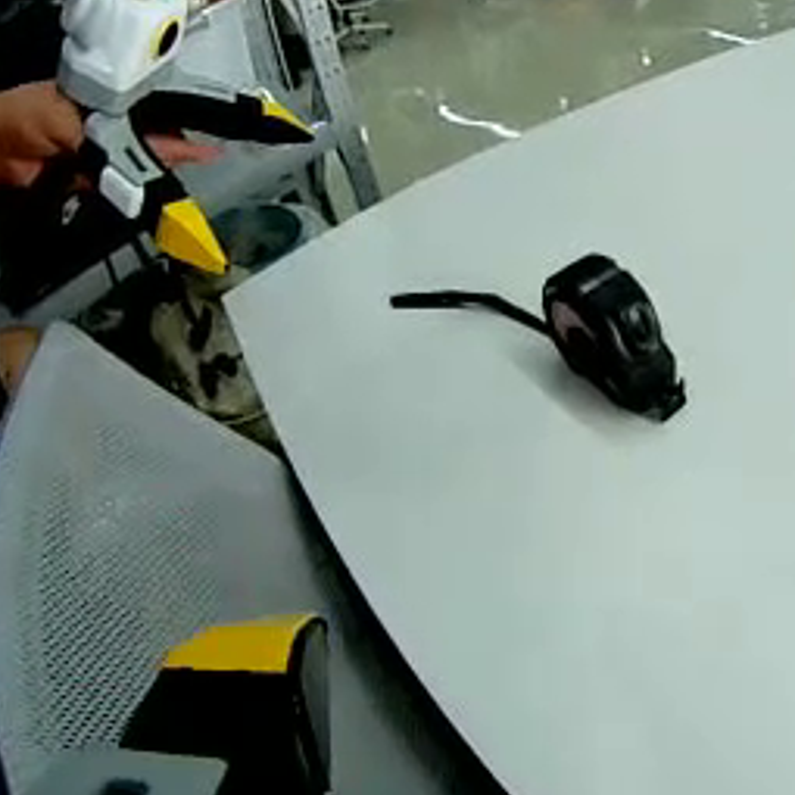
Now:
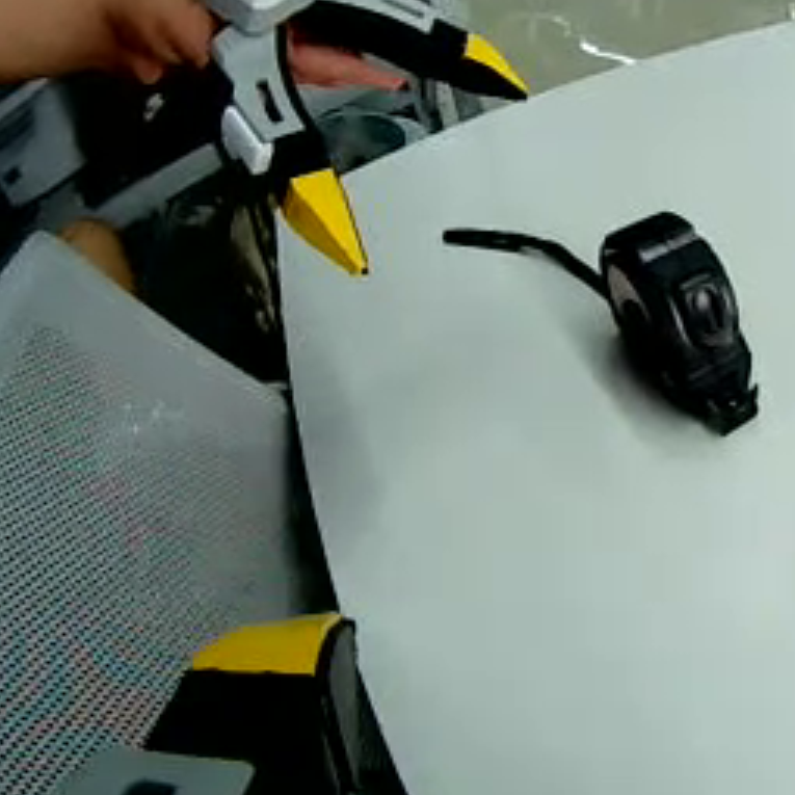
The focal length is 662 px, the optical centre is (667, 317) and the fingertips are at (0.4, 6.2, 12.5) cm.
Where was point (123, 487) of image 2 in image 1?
[175, 531]
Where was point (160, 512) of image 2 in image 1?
[209, 551]
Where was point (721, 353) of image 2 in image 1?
[652, 357]
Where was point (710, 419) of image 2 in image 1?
[650, 411]
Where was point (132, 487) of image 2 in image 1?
[182, 531]
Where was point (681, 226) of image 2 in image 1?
[606, 262]
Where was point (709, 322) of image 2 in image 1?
[640, 332]
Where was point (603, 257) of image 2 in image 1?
[545, 295]
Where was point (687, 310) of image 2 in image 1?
[623, 324]
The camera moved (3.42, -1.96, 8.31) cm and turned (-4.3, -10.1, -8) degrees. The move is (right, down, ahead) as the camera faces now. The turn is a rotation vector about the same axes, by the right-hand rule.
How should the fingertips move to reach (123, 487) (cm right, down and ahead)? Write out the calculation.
Match in image 1: (175, 531)
Lens distortion: too large to triangulate
Depth by eye ≈ 21.3 cm
Right of the camera ≈ -24.2 cm
Down from the camera ≈ 7.6 cm
From the fingertips = (right, down, depth) - fingertips = (-24.2, 7.6, 21.3) - (0.4, 6.2, 12.5) = (-24.6, 1.4, 8.8) cm
If I closed now, would that point be between the fingertips? no
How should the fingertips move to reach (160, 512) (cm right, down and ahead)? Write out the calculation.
Match in image 1: (209, 551)
Lens distortion: too large to triangulate
Depth by eye ≈ 22.8 cm
Right of the camera ≈ -23.3 cm
Down from the camera ≈ 9.0 cm
From the fingertips = (right, down, depth) - fingertips = (-23.3, 9.0, 22.8) - (0.4, 6.2, 12.5) = (-23.7, 2.8, 10.3) cm
If I closed now, would that point be between the fingertips? no
